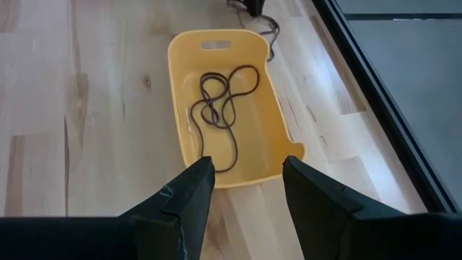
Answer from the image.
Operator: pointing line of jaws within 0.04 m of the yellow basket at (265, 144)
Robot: No
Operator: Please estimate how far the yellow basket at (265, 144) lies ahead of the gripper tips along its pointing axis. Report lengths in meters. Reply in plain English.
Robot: Ignoring sideways offset, the yellow basket at (265, 144) is ahead of the fingertips along the gripper's pointing direction by 0.133 m.
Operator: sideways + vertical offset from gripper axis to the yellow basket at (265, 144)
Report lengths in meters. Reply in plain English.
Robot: The in-plane displacement from the gripper axis to the yellow basket at (265, 144) amounts to 0.027 m to the right and 0.049 m down.
